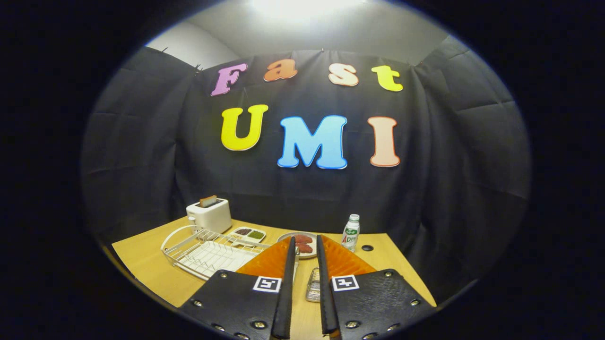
Input: Is the white toaster at (x=209, y=215) nearer to the point the photo was taken from than the small two-part dish at (x=248, y=233)? True or false?
Output: true
Input: The round plate at (x=302, y=245) is how far from the small white bottle at (x=350, y=232) in inches? Just the number.
Output: 8.2
Input: Could you estimate how far the round plate at (x=302, y=245) is from the camera in inches? Just the number.
Output: 22.5
Input: Depth check: is the small white bottle at (x=350, y=232) in front of the spot at (x=364, y=241) from the camera's point of view? True or false?
Output: true
